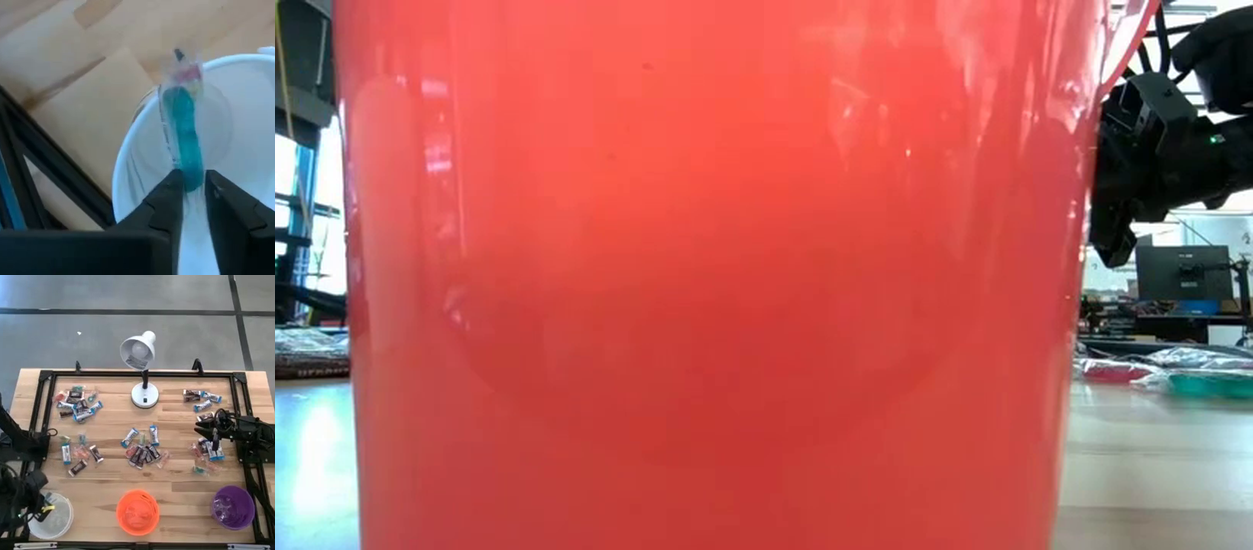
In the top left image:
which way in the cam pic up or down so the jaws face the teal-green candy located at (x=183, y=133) up
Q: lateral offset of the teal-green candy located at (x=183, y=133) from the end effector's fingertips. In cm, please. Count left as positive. 0.6
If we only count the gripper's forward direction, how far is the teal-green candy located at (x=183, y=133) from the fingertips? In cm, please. 0.8
